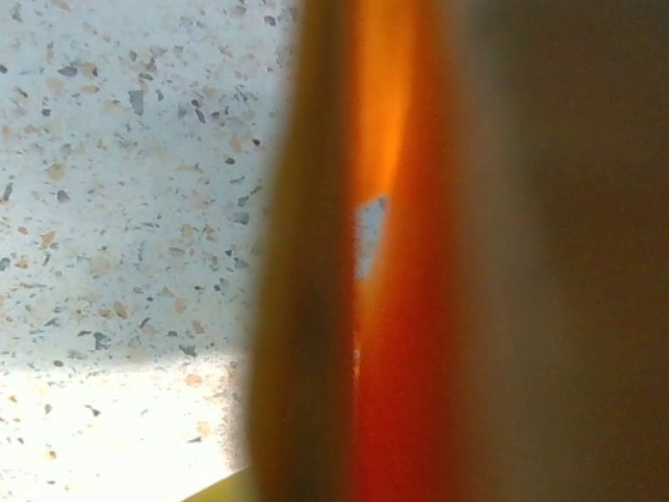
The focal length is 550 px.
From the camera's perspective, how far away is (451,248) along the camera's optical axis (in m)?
0.111

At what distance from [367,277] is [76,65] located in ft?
0.217

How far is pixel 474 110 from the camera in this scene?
0.111m

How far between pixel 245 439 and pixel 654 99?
114 mm

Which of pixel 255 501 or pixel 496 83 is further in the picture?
pixel 496 83

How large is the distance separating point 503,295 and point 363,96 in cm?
4.9

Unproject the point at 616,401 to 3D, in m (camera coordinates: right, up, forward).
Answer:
(0.058, -0.031, 0.109)

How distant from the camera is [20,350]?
4.23 inches

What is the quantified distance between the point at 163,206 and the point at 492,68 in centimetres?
7.1

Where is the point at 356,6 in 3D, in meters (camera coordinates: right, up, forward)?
(0.004, 0.046, 0.105)

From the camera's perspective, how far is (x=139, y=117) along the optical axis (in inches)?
4.08

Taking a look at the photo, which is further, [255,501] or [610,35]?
[610,35]

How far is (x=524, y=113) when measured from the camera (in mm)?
111

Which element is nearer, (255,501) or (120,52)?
(255,501)

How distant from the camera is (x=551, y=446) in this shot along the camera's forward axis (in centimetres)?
10.9

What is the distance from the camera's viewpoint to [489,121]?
11.1 cm

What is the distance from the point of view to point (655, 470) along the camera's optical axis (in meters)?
0.109

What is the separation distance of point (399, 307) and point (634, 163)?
0.190 ft

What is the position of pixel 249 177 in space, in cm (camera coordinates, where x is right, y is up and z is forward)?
(-1.7, 1.4, 11.0)

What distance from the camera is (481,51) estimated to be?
4.32 inches

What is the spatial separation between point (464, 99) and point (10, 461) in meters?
0.118
